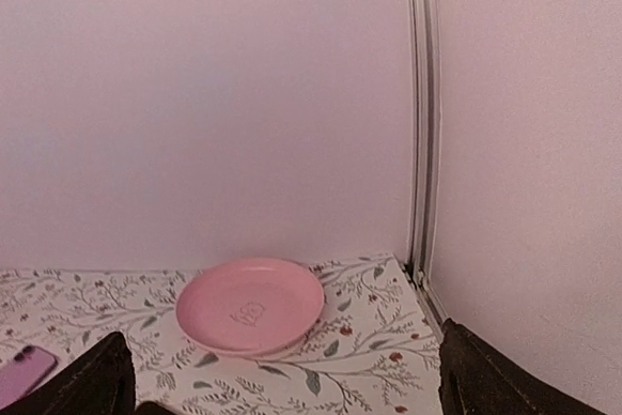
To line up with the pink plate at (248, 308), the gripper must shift left.
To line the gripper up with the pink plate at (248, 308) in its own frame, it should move 4.5 cm to the left and 28.4 cm down.
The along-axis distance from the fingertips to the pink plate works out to 28.1 cm.
